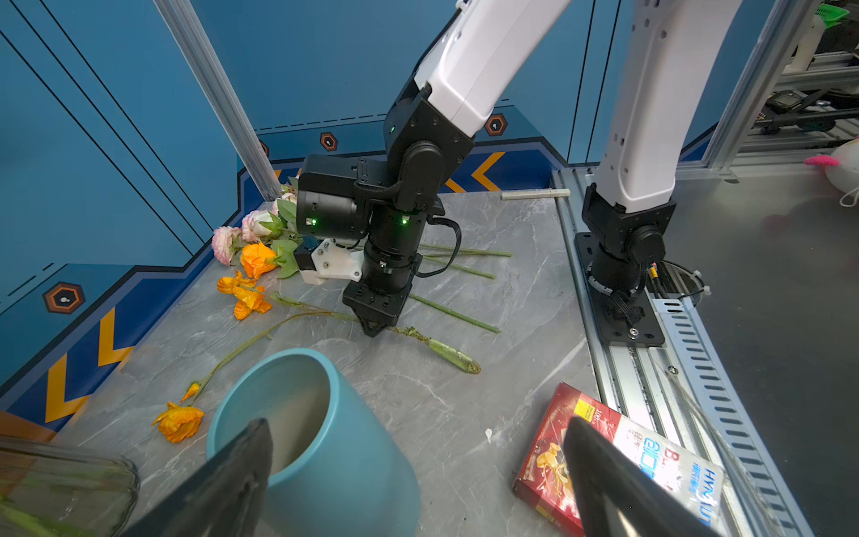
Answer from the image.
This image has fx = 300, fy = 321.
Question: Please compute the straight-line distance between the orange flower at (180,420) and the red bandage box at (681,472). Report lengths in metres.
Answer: 0.529 metres

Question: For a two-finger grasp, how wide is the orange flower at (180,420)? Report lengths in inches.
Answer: 1.8 inches

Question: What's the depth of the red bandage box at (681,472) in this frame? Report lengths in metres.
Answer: 0.250 metres

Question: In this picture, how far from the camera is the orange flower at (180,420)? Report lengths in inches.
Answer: 14.7 inches

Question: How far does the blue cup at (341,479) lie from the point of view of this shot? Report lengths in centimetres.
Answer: 16.4 centimetres

